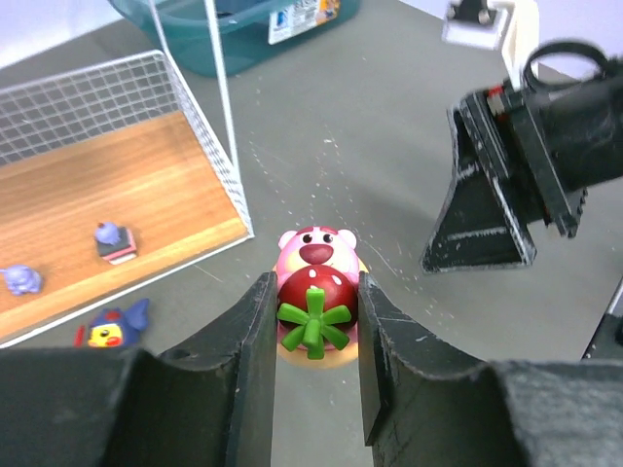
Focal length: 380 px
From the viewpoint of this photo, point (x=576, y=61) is 52.8 cm away.
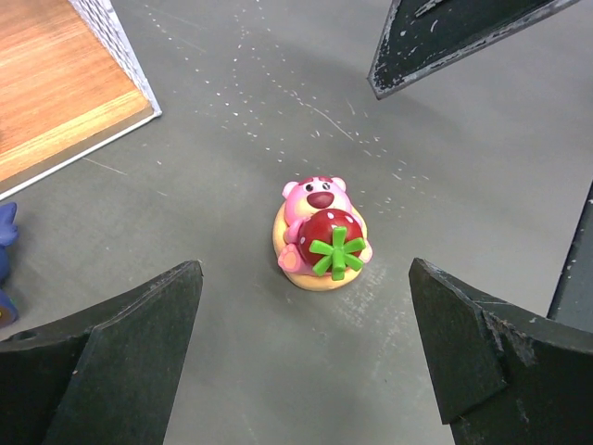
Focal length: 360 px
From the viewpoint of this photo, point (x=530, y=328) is 7.9 cm away.
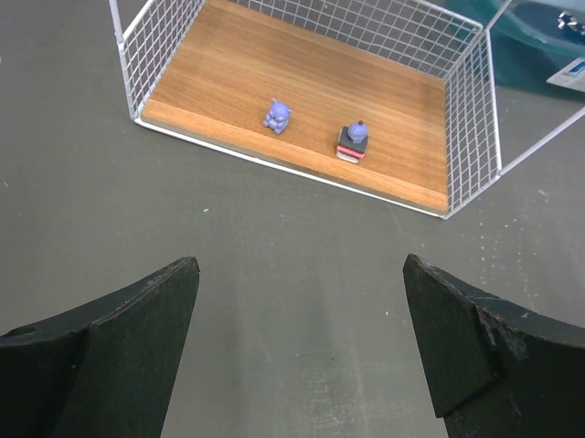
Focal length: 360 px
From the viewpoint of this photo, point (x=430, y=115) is 39.3 cm away.
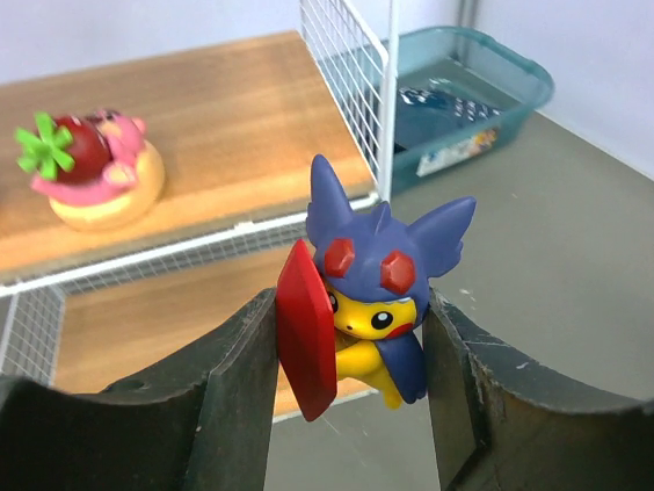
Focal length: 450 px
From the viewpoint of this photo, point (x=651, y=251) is 50.5 cm away.
